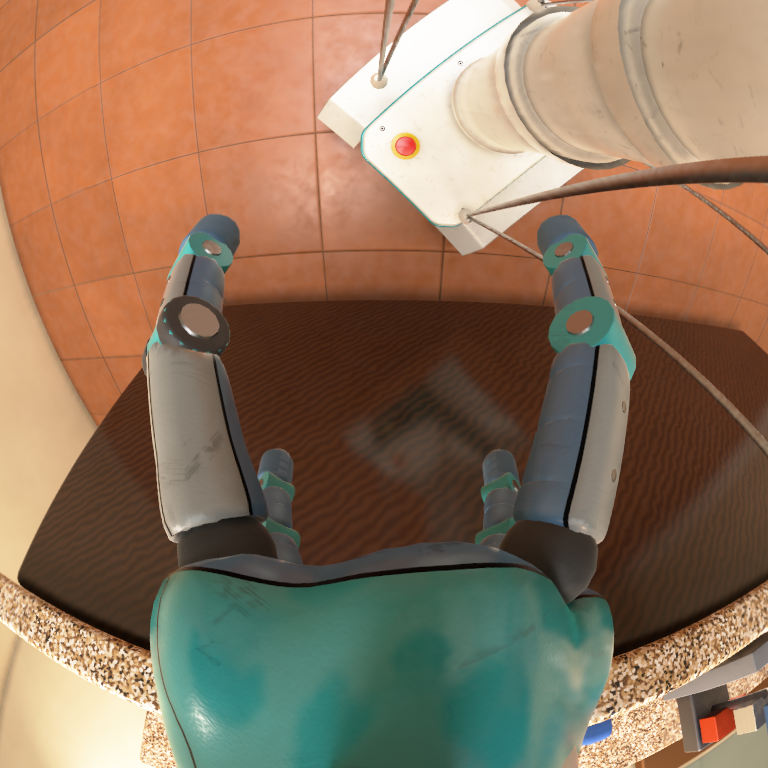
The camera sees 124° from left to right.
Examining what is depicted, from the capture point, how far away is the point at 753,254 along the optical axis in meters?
0.706

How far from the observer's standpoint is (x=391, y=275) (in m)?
0.875

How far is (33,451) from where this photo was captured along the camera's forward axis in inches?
34.16

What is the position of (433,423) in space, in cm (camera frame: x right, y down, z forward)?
(7.6, 6.1, 53.6)

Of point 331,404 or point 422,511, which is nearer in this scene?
point 422,511

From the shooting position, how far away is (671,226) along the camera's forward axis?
718 mm

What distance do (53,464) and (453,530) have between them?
5.104 ft

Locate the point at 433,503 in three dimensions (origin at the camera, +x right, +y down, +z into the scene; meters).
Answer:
(0.062, 0.150, 0.424)

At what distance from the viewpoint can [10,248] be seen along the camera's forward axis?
0.691m

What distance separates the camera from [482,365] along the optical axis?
65.6cm

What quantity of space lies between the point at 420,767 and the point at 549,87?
12.93 inches

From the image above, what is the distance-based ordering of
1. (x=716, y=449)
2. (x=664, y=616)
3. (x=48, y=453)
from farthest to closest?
(x=48, y=453) → (x=716, y=449) → (x=664, y=616)

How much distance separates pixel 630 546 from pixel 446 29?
34.95 inches

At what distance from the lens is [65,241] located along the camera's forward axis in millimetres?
744

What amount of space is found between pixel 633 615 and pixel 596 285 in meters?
0.434

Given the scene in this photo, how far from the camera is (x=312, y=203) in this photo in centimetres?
75.6

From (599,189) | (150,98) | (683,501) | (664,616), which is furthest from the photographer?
(150,98)

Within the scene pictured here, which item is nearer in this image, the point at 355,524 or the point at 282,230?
the point at 355,524

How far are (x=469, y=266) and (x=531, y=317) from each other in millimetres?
204

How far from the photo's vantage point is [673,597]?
0.277 m

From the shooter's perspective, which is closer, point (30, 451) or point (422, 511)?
point (422, 511)

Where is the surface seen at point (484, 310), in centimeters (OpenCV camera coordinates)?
(24.9, -18.2, 83.9)

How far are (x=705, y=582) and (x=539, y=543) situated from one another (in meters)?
0.530
